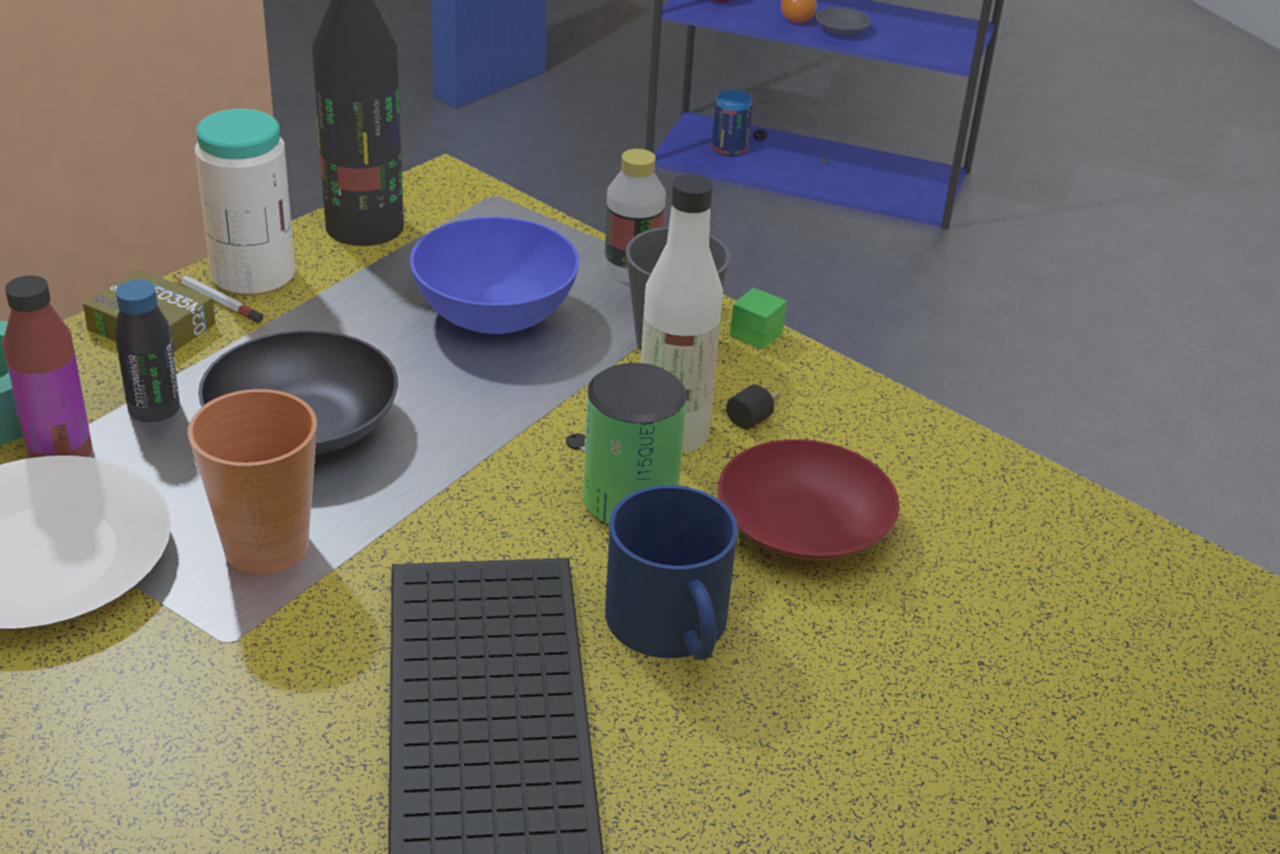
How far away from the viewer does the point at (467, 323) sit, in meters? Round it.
1.4 m
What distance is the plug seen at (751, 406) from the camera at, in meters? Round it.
1.3 m
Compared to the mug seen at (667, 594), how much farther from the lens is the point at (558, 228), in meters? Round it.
0.5 m
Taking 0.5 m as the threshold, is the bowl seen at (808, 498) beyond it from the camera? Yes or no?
Yes
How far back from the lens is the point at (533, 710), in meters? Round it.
1.1 m
